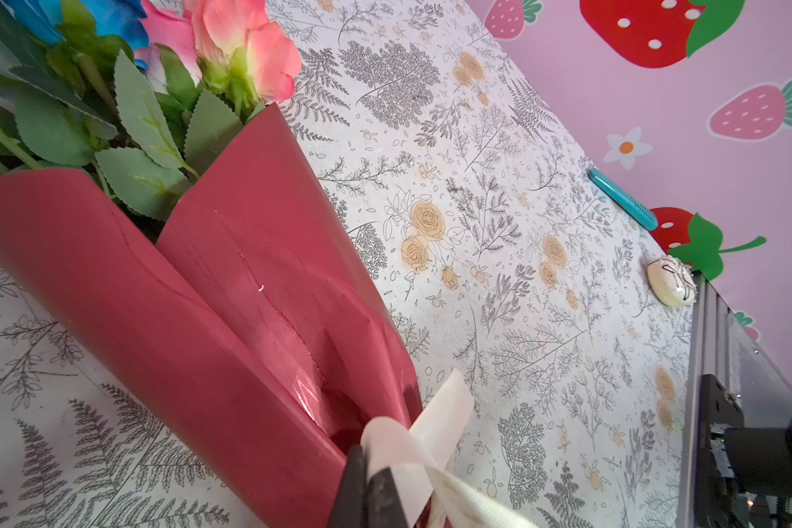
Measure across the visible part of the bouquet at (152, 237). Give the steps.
True size ≈ 16.8 cm
Edge pixels: (66, 326), (278, 109)
Apparent size = √((278 - 66)² + (326 - 109)²) = 303 px
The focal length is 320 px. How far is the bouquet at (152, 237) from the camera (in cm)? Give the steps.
Depth = focal length × true size / apparent size = 320 × 16.8 / 303 = 17.7 cm
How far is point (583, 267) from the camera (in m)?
0.398
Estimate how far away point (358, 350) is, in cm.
16.8
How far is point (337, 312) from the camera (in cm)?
16.9
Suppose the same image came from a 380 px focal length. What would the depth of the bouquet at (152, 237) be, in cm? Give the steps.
Depth = focal length × true size / apparent size = 380 × 16.8 / 303 = 21.1 cm
